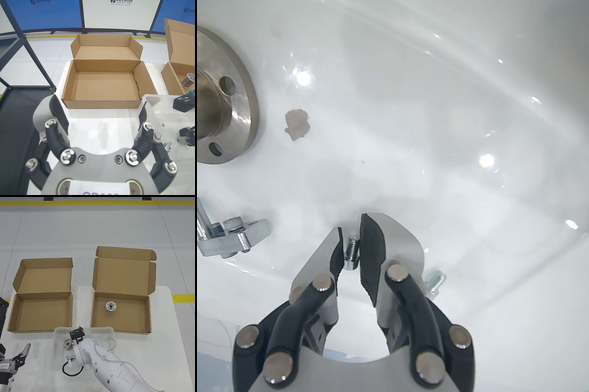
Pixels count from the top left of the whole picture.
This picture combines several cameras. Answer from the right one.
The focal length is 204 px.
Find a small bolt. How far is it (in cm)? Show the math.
Location: (351, 255)
Edge pixels: (351, 270), (352, 234)
Apparent size = sqrt((352 - 351)**2 + (270 - 234)**2) = 36 px
Real size ~ 2.4 cm
Distance = focal length * real size / apparent size = 204 * 2.4 / 36 = 13.6 cm
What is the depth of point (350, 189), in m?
0.117
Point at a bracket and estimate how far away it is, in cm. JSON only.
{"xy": [225, 237], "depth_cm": 12.3}
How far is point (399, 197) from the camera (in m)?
0.118
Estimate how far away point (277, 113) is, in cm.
9.6
